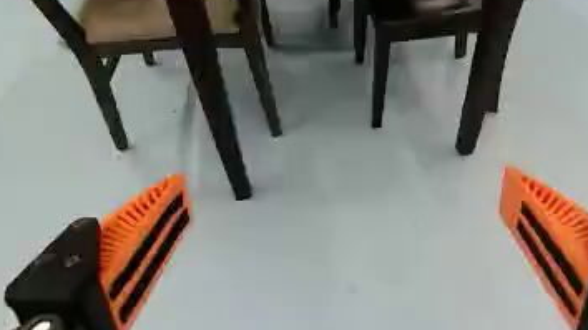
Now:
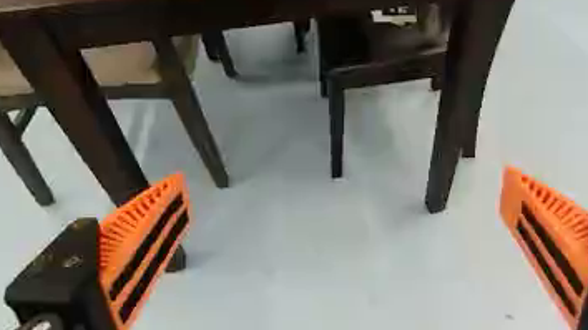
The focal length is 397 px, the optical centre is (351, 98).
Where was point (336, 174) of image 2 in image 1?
[376, 123]
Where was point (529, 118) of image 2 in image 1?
[543, 81]
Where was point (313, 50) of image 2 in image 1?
[347, 23]
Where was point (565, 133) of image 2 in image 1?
[577, 93]
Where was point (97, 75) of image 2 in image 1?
hidden
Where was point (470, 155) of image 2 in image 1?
[494, 110]
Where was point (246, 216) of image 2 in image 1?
[300, 157]
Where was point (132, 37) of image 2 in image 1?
out of view
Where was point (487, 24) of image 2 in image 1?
out of view
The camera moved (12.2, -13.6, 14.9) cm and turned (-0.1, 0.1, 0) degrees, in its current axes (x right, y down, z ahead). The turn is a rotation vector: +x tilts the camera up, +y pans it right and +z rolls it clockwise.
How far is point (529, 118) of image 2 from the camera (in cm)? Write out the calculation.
Match in image 1: (543, 81)
Lens distortion: small
Without the rotation = (543, 81) rotated by (0.1, -0.1, 0) degrees = (542, 80)
Disparity in y = 80 - 118 = -38 px
Pixels from centre = 80 - 98 = -18 px
Depth = (focal length * move down - pixels from centre * move ahead) / disparity = (397 * (-13.6) - (-18) * 14.9) / (-38) = (-5399.2 - (-268.2)) / (-38) = -5131 / (-38) = 135.0 cm
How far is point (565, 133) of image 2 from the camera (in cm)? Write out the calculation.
Match in image 1: (577, 93)
Lens distortion: small
Without the rotation = (577, 93) rotated by (0.1, -0.1, 0) degrees = (576, 92)
Disparity in y = 92 - 133 = -41 px
Pixels from centre = 92 - 98 = -6 px
Depth = (focal length * move down - pixels from centre * move ahead) / disparity = (397 * (-13.6) - (-6) * 14.9) / (-41) = (-5399.2 - (-89.4)) / (-41) = -5309.8 / (-41) = 129.5 cm
